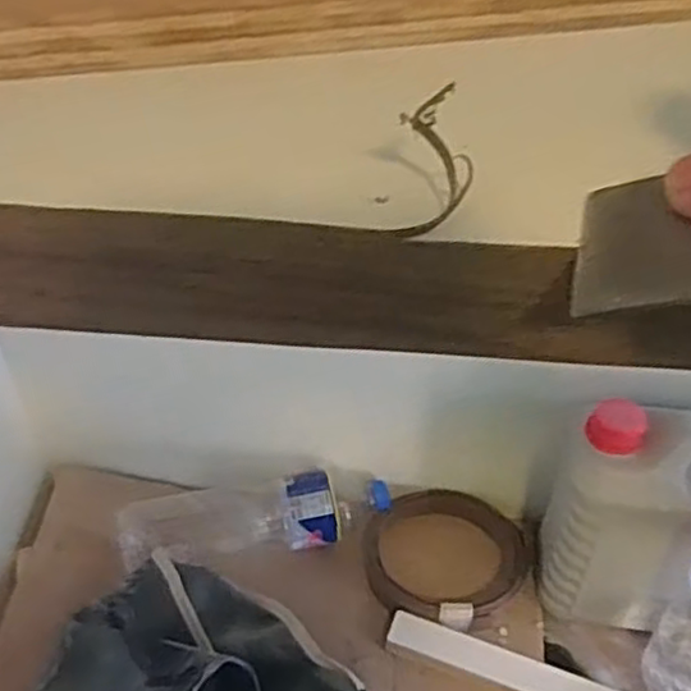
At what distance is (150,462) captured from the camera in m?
0.928

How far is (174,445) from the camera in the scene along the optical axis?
92.7 centimetres

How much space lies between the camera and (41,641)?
0.778 meters

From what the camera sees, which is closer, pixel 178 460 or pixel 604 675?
pixel 604 675

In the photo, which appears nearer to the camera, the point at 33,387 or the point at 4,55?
the point at 4,55

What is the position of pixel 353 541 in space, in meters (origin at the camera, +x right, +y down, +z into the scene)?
(0.008, 0.211, 0.889)

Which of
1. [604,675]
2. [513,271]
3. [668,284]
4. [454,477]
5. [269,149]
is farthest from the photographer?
[454,477]

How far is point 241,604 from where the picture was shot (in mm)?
740

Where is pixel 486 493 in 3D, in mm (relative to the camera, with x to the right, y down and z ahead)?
(146, 157, 890)

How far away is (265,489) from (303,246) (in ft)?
2.140

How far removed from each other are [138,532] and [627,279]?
704mm

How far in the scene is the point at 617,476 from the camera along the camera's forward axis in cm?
69.7

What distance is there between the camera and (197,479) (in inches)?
36.85

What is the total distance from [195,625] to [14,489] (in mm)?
264

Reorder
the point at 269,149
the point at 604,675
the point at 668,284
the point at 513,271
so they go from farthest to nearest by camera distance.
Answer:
the point at 604,675
the point at 269,149
the point at 513,271
the point at 668,284

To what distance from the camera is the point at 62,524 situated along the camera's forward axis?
84.8cm

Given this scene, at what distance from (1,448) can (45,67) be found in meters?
0.646

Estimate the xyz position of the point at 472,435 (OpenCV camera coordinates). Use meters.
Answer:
(0.127, 0.094, 0.867)

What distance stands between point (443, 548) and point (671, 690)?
243 mm

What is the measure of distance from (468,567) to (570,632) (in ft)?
0.382

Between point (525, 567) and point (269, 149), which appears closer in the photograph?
point (269, 149)

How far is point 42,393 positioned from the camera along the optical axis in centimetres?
86.7

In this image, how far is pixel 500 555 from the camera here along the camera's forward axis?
876 millimetres
